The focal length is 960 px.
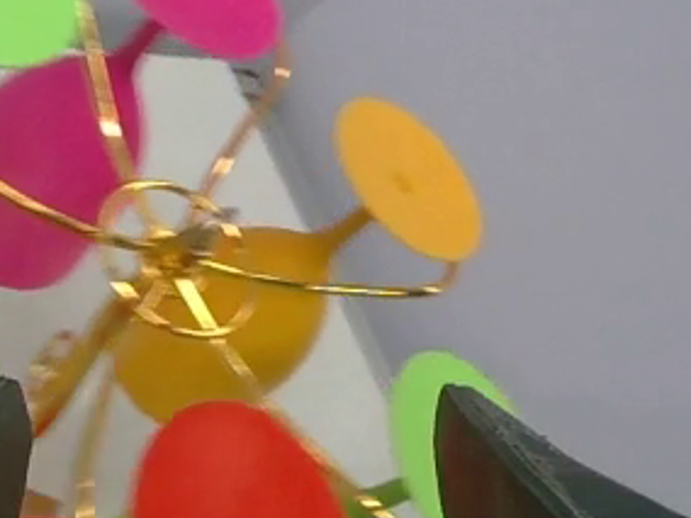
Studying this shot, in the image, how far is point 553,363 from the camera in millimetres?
843

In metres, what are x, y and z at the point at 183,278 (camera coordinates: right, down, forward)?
(-0.052, 0.006, 0.301)

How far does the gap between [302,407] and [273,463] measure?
1.713 ft

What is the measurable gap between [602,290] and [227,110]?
0.37 metres

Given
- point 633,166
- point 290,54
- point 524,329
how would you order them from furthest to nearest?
point 290,54 → point 524,329 → point 633,166

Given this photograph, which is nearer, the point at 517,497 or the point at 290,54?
the point at 517,497

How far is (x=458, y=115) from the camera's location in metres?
0.88

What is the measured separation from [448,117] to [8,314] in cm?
44.4

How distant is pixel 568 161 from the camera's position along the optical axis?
2.689 feet

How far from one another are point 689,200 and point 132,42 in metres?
0.53

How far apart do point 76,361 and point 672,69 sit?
0.58 meters

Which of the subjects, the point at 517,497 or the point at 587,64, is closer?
the point at 517,497

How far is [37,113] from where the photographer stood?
37.8cm

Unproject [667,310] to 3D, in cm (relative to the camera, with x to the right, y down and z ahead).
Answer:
(25.5, 4.1, 78.1)

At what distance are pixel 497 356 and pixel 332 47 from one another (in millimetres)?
343

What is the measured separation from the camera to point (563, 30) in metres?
0.81

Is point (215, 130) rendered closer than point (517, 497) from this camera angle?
No

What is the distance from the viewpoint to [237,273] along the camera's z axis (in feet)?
1.05

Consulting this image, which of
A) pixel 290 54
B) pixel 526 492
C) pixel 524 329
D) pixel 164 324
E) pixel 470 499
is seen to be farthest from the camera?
pixel 290 54

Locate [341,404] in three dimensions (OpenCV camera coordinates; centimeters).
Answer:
(-0.4, 12.5, 81.3)

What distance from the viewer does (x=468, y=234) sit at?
1.241ft

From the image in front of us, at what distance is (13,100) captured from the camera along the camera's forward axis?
38.1 cm

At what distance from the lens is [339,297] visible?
2.886 ft
